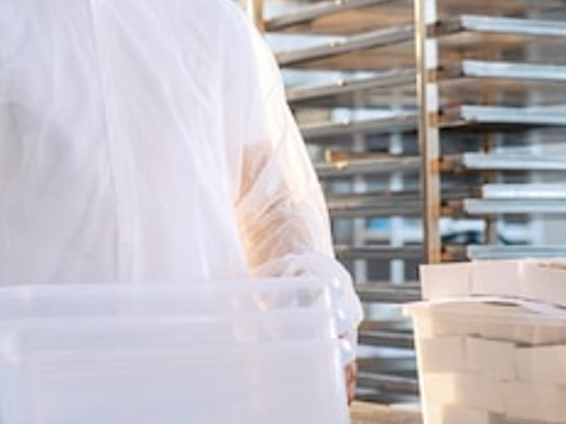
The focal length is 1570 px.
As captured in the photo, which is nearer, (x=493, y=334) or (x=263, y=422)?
(x=263, y=422)

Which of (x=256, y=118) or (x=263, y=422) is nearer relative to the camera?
(x=263, y=422)

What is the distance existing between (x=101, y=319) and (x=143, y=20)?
539mm

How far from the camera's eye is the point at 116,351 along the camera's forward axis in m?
1.55

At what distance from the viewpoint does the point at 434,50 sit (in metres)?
2.49

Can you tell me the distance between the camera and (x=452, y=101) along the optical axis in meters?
2.81

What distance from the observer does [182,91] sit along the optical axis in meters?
1.95

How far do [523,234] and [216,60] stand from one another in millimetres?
5927

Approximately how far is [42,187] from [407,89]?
1112 millimetres

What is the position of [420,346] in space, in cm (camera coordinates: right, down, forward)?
(18, 18, 214)

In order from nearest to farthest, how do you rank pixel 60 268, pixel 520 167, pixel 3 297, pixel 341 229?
1. pixel 3 297
2. pixel 60 268
3. pixel 520 167
4. pixel 341 229

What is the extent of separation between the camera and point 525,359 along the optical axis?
194 centimetres

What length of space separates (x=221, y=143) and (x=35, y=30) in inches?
11.4

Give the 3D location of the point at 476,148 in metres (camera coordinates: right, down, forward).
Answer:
(0.35, -0.12, 2.90)

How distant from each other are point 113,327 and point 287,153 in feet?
1.95

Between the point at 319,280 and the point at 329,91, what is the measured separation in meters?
1.07

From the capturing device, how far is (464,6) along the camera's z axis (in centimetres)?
271

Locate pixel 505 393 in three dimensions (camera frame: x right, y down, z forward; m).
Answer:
(0.27, 0.22, 2.00)

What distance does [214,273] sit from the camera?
1945mm

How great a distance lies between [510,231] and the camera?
6917 mm

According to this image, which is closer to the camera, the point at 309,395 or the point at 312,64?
the point at 309,395

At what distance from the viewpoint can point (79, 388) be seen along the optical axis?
5.01ft

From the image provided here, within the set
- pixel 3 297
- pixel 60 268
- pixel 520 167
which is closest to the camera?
pixel 3 297
